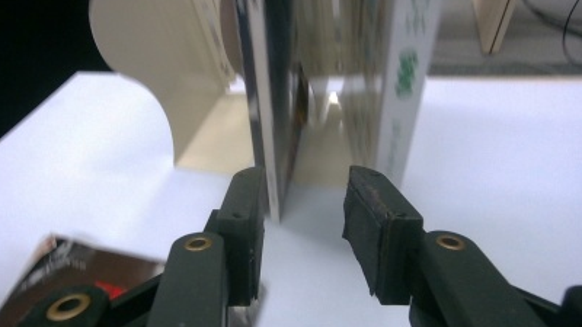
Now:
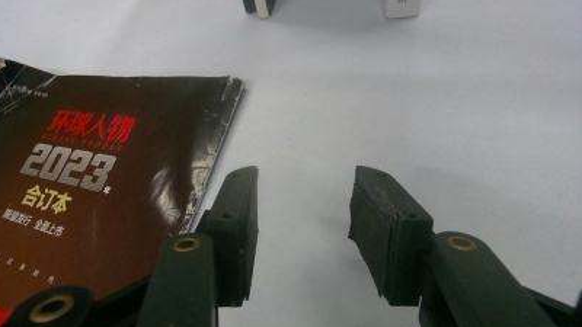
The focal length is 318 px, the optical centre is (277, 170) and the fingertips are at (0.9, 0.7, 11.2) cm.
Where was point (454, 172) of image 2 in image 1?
out of view
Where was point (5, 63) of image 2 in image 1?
[56, 243]
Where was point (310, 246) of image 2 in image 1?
out of view
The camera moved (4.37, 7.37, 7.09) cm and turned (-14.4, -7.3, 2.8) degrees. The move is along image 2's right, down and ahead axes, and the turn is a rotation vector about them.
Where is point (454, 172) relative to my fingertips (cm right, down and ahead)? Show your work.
In image 1: out of view, so can't triangulate
Depth ≈ 12.3 cm
Right of the camera = (x − centre x) × depth ÷ focal length = (454 − 277) × 12.3 ÷ 318 = 6.8 cm
Down from the camera = (y − centre y) × depth ÷ focal length = (172 − 170) × 12.3 ÷ 318 = 0.1 cm
Offset = (right, down, depth) − fingertips = (6.8, 0.1, 12.3) − (0.9, 0.7, 11.2) = (5.9, -0.6, 1.1) cm
Is that point where the fingertips would close? no
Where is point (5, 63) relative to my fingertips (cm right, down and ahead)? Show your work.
In image 1: (56, 243)
Lens distortion: small
Without the rotation = (56, 243) rotated by (14.4, 7.3, -2.8) degrees = (118, 168)
Disparity in x = 118 − 5 = 113 px
Pixels from centre = 118 − 277 = -159 px
Depth = (focal length × move right − pixels from centre × move ahead) ÷ disparity = (318 × 4.37 − (-159) × 7.09) ÷ 113 = (1389.66 − (-1127.31)) ÷ 113 = 2516.97 ÷ 113 = 22.3 cm
Right of the camera ≈ -19.4 cm
Down from the camera ≈ -7.7 cm
Offset = (right, down, depth) − fingertips = (-19.4, -7.7, 22.3) − (0.9, 0.7, 11.2) = (-20.3, -8.4, 11.1) cm
Is that point where the fingertips would close? no
